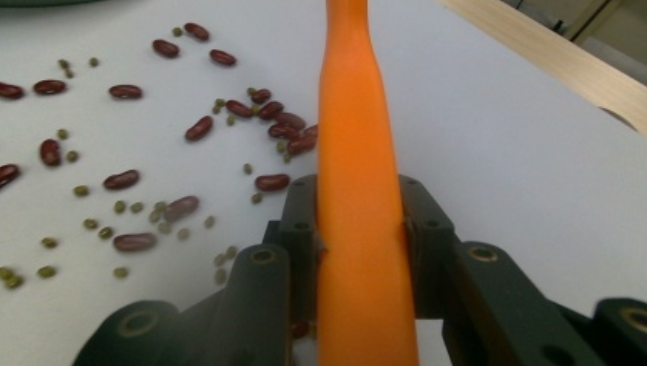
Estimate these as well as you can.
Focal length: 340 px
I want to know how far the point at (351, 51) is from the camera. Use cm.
8.7 centimeters

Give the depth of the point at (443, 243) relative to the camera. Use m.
0.075 meters

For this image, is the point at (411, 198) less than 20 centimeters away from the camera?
yes

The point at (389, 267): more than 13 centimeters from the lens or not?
no

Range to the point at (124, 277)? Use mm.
132 millimeters

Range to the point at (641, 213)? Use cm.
18.5 centimeters

